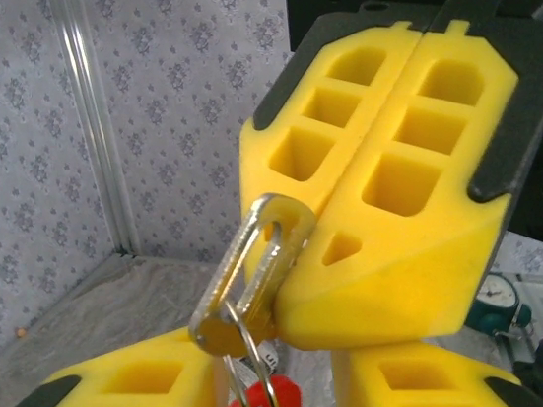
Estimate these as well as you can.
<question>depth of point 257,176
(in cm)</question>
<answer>7.1 cm or so.</answer>
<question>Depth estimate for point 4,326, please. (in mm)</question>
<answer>629 mm, roughly.</answer>
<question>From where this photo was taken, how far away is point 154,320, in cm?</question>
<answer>About 64.1 cm.</answer>
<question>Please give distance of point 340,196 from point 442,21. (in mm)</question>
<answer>45 mm</answer>
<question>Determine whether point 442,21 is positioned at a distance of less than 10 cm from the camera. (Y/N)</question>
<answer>Y</answer>
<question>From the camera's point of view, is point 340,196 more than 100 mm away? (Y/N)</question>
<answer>N</answer>
